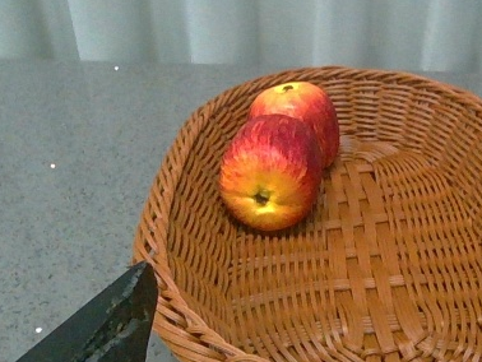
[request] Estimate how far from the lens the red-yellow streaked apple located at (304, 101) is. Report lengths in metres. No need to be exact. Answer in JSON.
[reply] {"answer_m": 0.37}
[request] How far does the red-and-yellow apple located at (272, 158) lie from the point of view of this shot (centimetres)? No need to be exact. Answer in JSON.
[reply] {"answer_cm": 31}
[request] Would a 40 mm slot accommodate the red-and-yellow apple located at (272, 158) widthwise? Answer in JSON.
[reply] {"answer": false}
